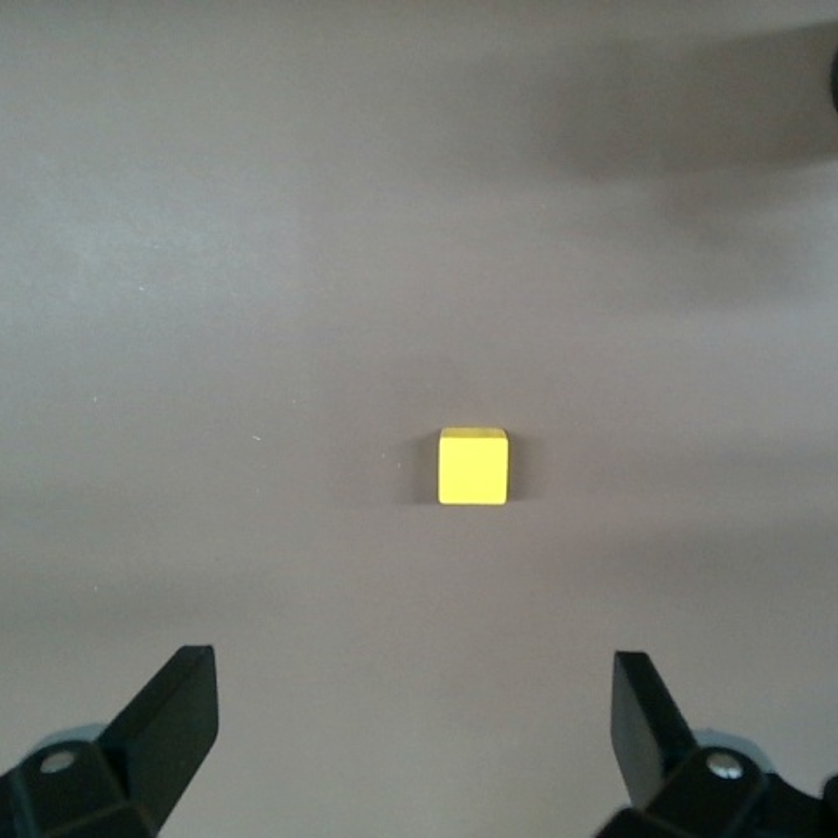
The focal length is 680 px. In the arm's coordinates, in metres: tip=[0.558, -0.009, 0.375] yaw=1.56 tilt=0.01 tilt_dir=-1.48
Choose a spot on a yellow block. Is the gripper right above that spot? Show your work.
Yellow block: at (470, 453)
Where the gripper would land: (450, 452)
Gap right in the image ≈ 0.015 m
Gap up in the image ≈ -0.001 m
Image right, in the arm's axes = (cos(yaw), sin(yaw)) = (cos(1.56), sin(1.56)) = (0.011, 1.000)
Image up, in the arm's axes = (-sin(yaw), cos(yaw)) = (-1.000, 0.011)
Move = gap right * image right + gap up * image up = 0.015 * (0.011, 1.000) + (-0.001) * (-1.000, 0.011) = (0.001, 0.015) m
Goal = tip + move = (0.558, -0.009) + (0.001, 0.015) = (0.559, 0.006) m
Length of the move = sqrt(0.001^2 + 0.015^2) = 0.015 m
Lined up (within 0.02 m)? 0.015 < 0.02, so yes
